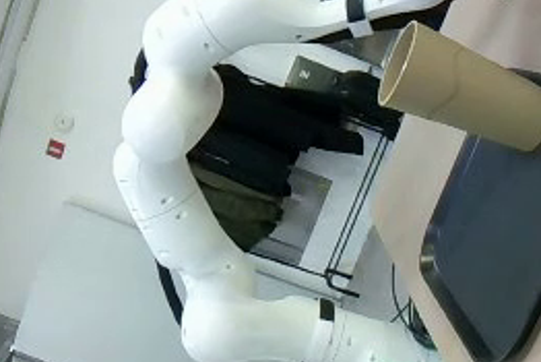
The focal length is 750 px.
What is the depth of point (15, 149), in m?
4.42
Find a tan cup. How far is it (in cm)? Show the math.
Location: (438, 79)
Edges: (457, 127), (480, 56)
Apparent size = sqrt((480 - 457)**2 + (127 - 56)**2) = 75 px
Physical size ~ 6.9 cm
Depth = focal length * physical size / apparent size = 750 * 6.9 / 75 = 69.0 cm
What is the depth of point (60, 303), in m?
4.36
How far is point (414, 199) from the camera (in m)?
1.06
